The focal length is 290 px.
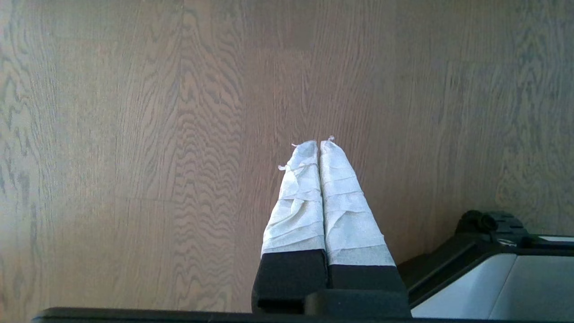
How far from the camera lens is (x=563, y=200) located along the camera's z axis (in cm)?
57.5

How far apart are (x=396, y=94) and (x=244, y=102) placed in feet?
0.984

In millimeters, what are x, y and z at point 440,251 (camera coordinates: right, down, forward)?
(207, 119, 390)

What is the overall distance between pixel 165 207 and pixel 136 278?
171 millimetres

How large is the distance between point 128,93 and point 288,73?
326 millimetres

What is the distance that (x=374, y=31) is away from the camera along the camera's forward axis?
0.563 meters

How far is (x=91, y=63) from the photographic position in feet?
1.930

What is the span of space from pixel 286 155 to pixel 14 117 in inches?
22.64

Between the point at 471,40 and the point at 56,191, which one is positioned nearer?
the point at 471,40

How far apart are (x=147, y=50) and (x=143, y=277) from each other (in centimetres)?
47.4

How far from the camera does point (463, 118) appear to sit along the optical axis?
1.868 ft

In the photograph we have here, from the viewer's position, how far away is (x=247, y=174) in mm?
594

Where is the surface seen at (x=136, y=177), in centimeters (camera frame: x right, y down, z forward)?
(-31.4, 2.8, 60.3)

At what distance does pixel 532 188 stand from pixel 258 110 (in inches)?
22.43

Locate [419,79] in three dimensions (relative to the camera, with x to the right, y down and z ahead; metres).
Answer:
(0.260, -0.165, 0.567)

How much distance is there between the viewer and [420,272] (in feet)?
1.259

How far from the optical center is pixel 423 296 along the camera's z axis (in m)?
0.347

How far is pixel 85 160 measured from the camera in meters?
0.605

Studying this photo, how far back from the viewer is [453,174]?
1.900 ft
